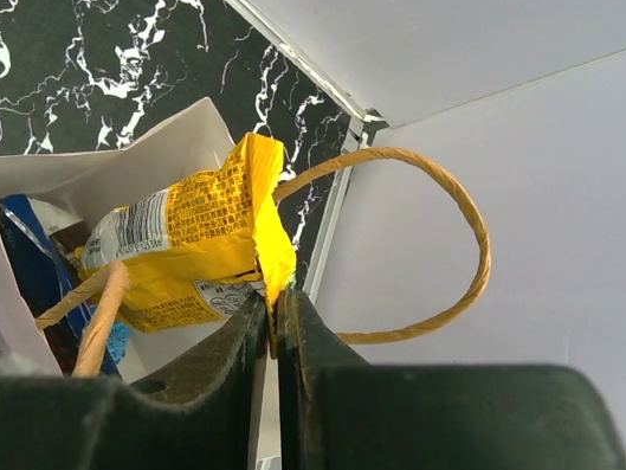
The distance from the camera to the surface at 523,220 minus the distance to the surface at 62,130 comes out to 0.069 meters.
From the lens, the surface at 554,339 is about 0.330 meters away.
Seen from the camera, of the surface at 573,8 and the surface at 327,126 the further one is the surface at 327,126.
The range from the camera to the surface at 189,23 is 0.417 meters.
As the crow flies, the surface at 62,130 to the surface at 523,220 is 0.372 meters.
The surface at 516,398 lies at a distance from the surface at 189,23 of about 0.452 meters.
